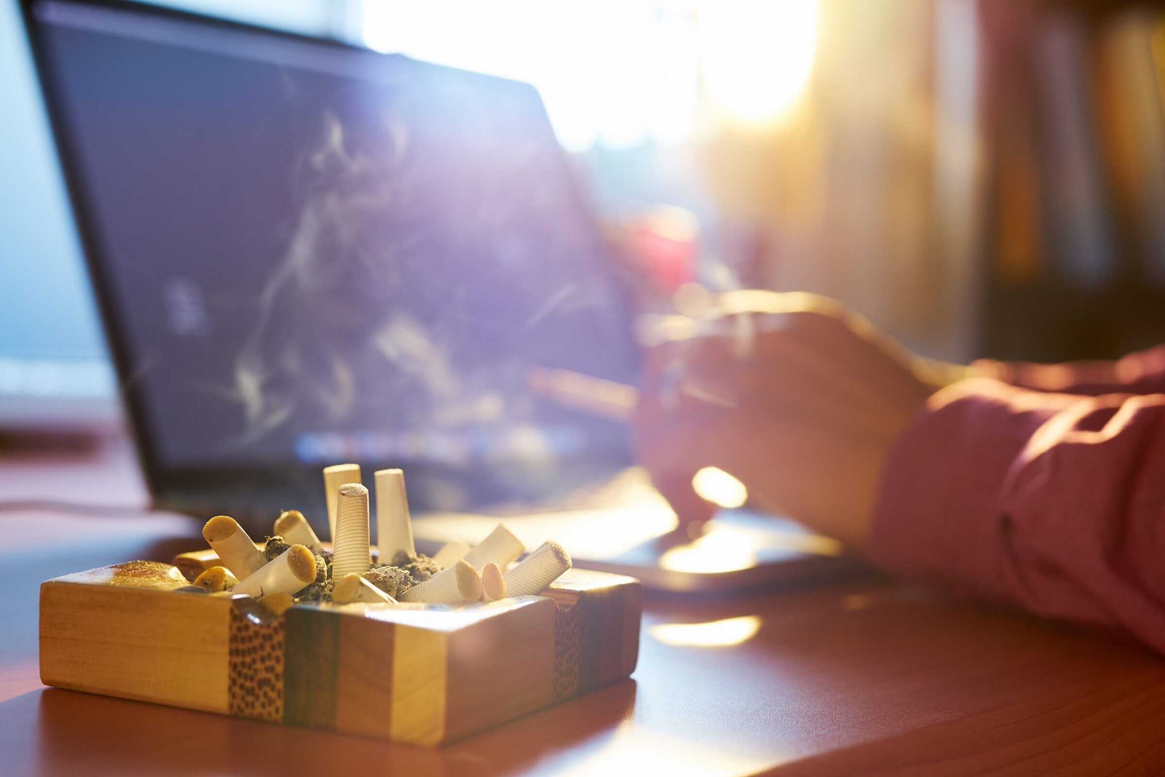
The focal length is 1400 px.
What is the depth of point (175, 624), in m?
0.301
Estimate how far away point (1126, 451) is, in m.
0.399
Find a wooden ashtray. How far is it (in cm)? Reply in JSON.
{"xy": [338, 649], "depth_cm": 28.8}
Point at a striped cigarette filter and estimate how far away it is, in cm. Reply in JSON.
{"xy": [351, 532], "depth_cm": 31.4}
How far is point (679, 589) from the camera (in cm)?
42.8
